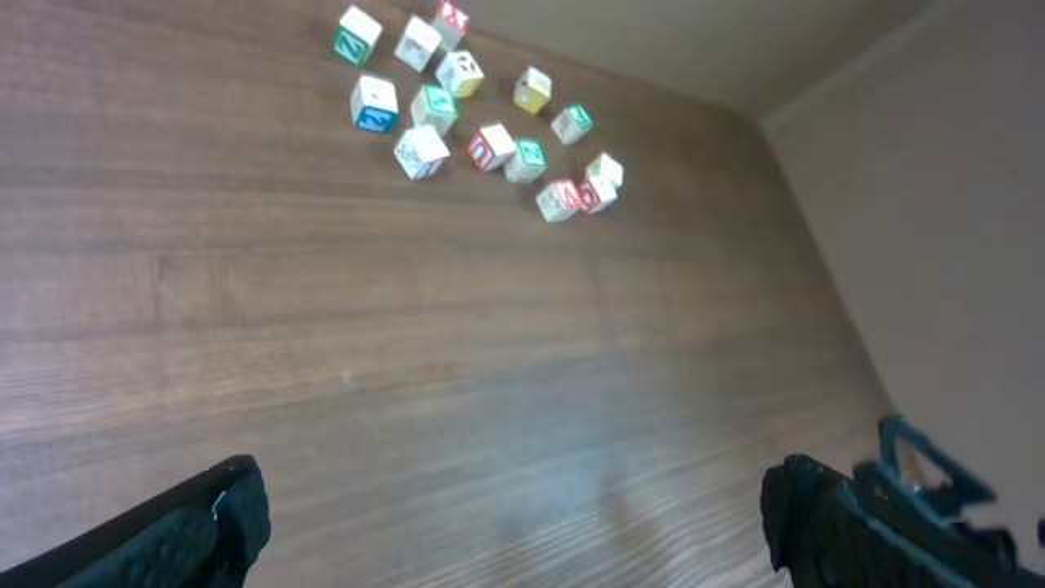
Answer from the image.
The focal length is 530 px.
Check this for me: is the stray cube at (422, 152) wider than 69 mm? Return a boolean.
false
If the stray cube at (422, 152) marks the destination, how far should the pale cube at (459, 74) travel left/right, up/down and forward/back as the camera sees it? (in mm)
23 left, 94 down, 68 back
In the displayed image, does the pale cube at (459, 74) lie down or up relative to the green-faced cube at (528, 164)?
up
